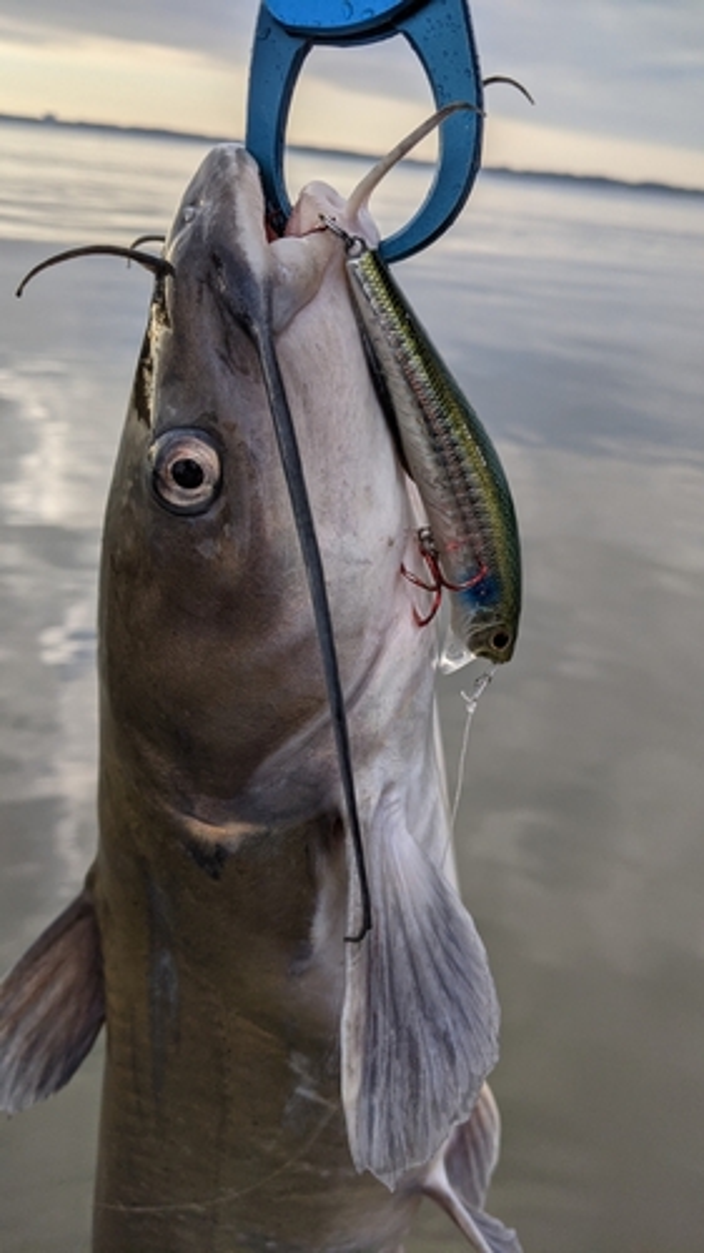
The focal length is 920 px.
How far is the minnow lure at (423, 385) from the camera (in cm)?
21.5
